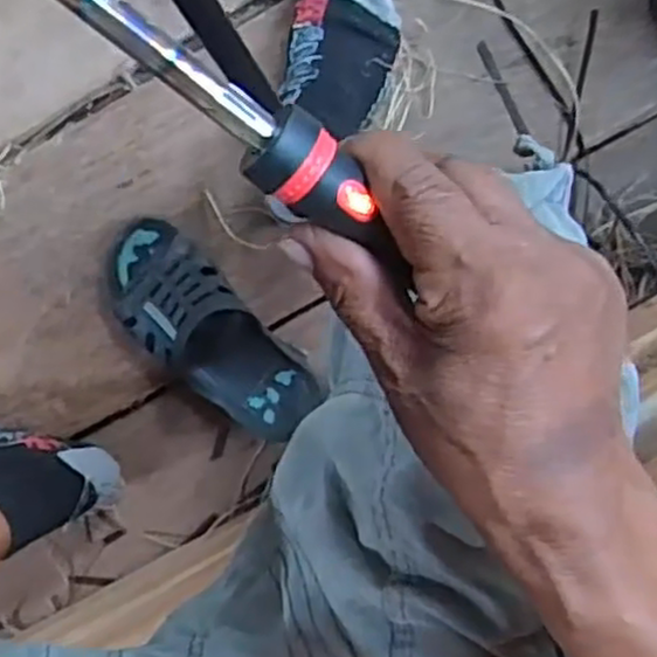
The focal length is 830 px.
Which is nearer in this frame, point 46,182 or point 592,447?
point 592,447

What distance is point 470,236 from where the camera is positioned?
0.715ft

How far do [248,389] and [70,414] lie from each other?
0.582 ft

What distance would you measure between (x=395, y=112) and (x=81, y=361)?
37.6 centimetres

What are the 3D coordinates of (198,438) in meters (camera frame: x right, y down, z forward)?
(-0.128, 0.107, 0.812)

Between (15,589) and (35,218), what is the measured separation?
378mm

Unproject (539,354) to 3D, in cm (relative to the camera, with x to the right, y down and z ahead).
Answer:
(5.5, 0.7, 21.5)

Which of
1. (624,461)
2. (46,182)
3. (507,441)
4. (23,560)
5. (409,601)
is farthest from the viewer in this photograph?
(23,560)

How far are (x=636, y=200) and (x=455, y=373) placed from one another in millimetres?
613

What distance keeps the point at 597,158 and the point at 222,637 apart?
53.5cm

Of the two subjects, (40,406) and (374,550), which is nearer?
(374,550)

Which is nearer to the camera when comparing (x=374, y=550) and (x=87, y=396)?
(x=374, y=550)

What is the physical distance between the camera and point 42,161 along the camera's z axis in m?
0.77

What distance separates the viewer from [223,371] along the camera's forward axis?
2.535 feet

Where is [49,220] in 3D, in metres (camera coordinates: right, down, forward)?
(-0.263, -0.102, 0.769)

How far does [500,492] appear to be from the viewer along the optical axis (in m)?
0.23

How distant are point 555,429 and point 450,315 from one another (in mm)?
42

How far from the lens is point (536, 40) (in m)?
0.72

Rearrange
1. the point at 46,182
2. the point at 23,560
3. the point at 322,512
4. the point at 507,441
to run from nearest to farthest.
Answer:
1. the point at 507,441
2. the point at 322,512
3. the point at 46,182
4. the point at 23,560

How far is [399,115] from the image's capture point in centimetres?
72.9

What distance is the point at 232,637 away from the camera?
45.6 centimetres

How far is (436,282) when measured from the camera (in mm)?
220

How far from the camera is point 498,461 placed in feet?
0.74
